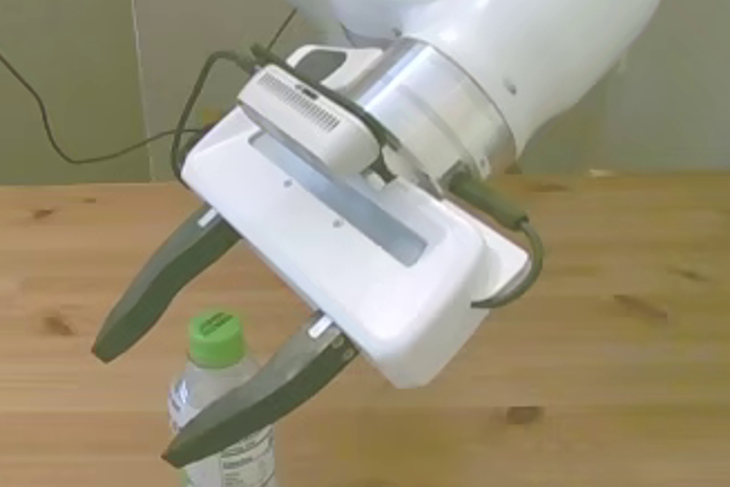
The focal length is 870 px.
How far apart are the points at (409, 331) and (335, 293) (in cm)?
4.2
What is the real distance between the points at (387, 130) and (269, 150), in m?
0.081
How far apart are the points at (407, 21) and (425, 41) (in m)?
0.029
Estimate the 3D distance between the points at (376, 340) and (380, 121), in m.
0.106
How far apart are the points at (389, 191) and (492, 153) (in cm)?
5.5
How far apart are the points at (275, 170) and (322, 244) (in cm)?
6.2
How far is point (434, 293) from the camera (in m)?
0.362
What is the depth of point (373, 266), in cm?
38.5
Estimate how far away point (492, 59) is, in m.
0.407
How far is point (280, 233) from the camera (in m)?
0.424
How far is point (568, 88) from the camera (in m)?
0.424
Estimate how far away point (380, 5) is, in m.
0.461
